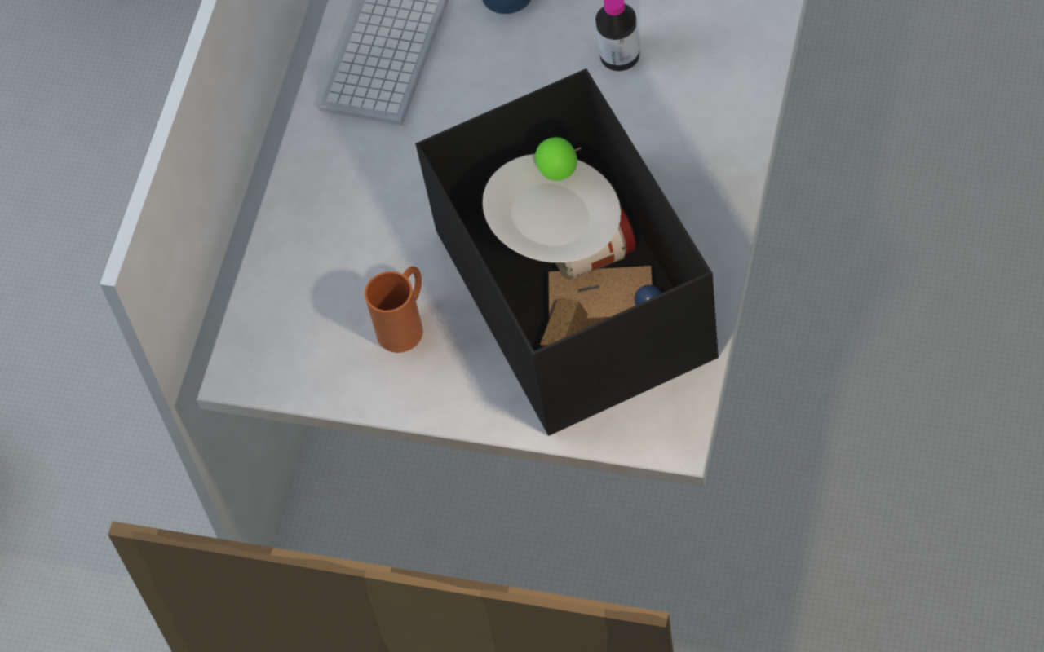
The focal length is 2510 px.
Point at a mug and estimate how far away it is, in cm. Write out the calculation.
Position in the image: (395, 309)
Edge pixels: (392, 271), (395, 352)
Apparent size = sqrt((395 - 392)^2 + (352 - 271)^2) = 81 px
Physical size: about 11.7 cm
Depth = focal length * physical size / apparent size = 2510 * 11.7 / 81 = 362.6 cm
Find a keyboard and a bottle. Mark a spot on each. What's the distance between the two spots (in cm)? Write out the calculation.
Keyboard: at (382, 59), depth: about 376.5 cm
Bottle: at (617, 35), depth: about 365.6 cm
Offset in the image plane: about 34.8 cm
Depth offset = 376.5 - 365.6 = 10.9 cm
Total distance = sqrt(offset in the image plane^2 + depth offset^2) = sqrt(34.8^2 + 10.9^2) = 36.5 cm
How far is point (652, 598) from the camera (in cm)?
401.7
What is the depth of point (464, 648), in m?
3.333
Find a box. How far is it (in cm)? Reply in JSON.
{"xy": [564, 321], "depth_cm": 340.7}
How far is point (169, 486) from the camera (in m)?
4.212
